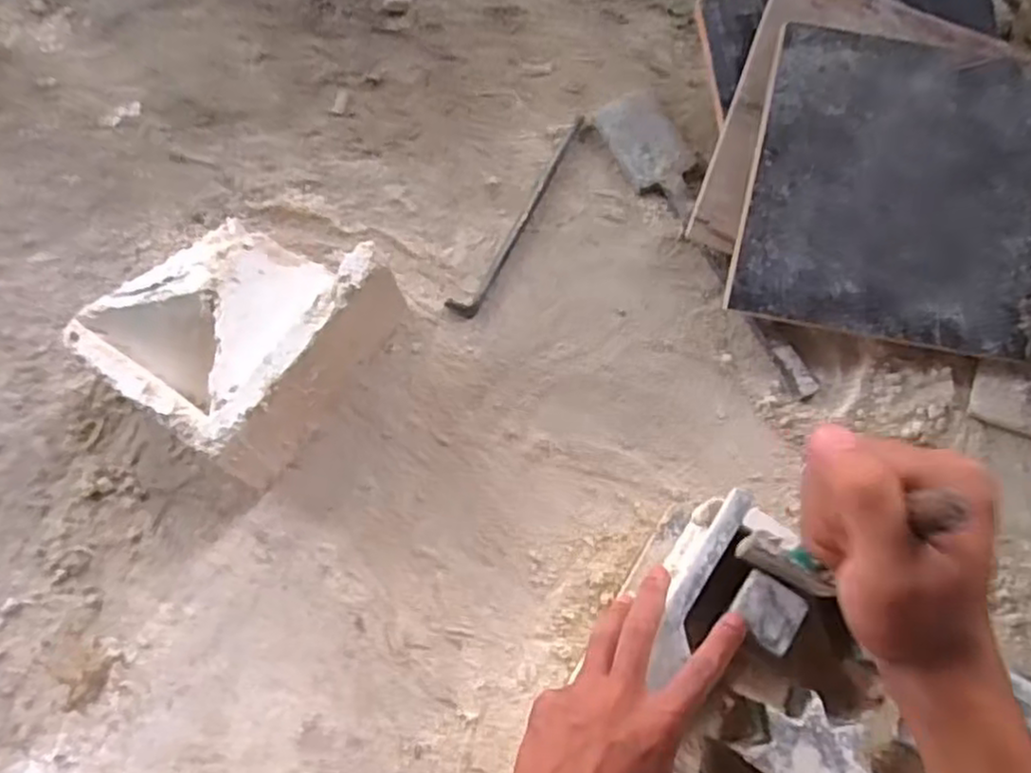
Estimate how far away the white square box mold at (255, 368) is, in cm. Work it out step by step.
Edges: (367, 241), (202, 452)
True size: about 21.6 cm
Apparent size = sqrt((367 - 202)^2 + (452 - 241)^2) = 268 px
Focal length: about 720 px
Depth = focal length * true size / apparent size = 720 * 21.6 / 268 = 58.0 cm
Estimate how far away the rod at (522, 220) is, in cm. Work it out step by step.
Edges: (585, 119), (450, 310)
True size: about 21.1 cm
Apparent size = sqrt((585 - 450)^2 + (310 - 119)^2) = 234 px
Depth = focal length * true size / apparent size = 720 * 21.1 / 234 = 64.9 cm
